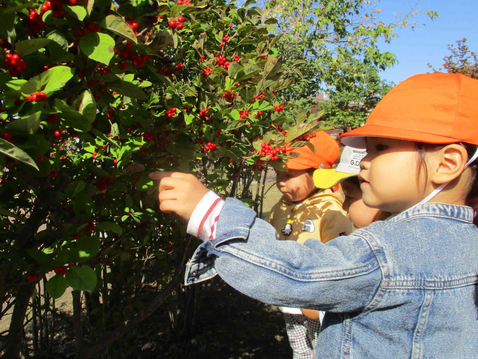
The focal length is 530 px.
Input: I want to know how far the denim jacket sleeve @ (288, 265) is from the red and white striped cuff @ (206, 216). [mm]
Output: Roughly 125 mm.
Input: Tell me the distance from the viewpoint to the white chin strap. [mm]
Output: About 721 mm.
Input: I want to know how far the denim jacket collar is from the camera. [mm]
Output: It's about 706 mm away.
